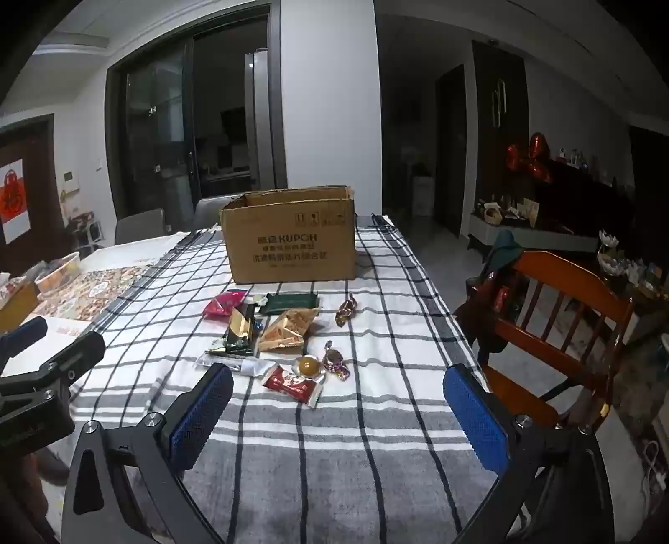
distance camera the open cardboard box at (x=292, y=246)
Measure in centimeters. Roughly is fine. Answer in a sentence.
I'd say 43 centimetres.

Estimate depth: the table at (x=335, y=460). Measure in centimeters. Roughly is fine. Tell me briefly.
Approximately 19 centimetres.

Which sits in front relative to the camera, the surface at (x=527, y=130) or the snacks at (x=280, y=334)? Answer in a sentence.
The snacks at (x=280, y=334) sit closer.

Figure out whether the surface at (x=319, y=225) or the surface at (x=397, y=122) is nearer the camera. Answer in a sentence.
It's the surface at (x=319, y=225).

